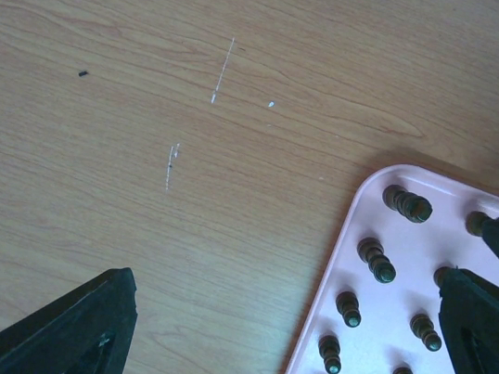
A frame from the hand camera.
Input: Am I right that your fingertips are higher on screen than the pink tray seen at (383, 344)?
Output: Yes.
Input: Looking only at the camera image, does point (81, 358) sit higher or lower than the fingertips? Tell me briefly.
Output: Point (81, 358) is lower in the camera image.
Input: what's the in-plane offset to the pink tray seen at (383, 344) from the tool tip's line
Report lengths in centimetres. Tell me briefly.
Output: Correction is 6.9 centimeters to the right and 16.0 centimeters down.
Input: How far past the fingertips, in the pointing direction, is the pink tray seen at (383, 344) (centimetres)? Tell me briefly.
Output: 11.0 centimeters or so.
